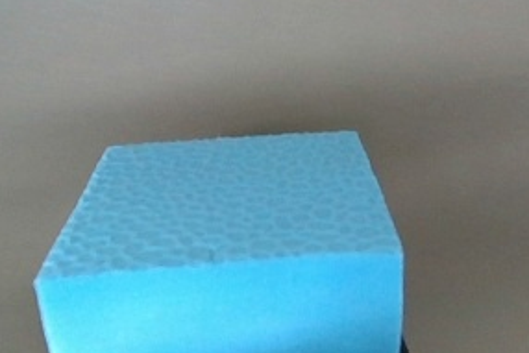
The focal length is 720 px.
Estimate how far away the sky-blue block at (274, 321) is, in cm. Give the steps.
True size ≈ 6.1 cm
Edges: (43, 321), (400, 321)
Size in pixels = 400 − 43 = 357 px
Depth = focal length × true size / size in pixels = 720 × 6.1 / 357 = 12.3 cm
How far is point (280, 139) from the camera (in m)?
0.176
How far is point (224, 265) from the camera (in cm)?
12.2
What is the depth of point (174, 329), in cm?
12.3
